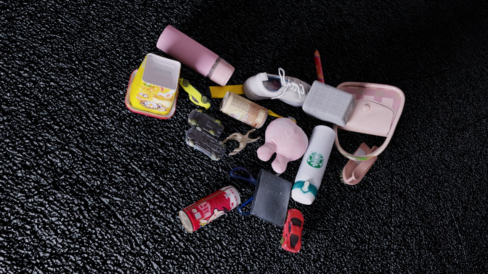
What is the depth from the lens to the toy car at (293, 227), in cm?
85.9
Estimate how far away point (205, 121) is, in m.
0.840
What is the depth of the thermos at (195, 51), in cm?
90.2
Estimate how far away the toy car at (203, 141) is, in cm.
84.0
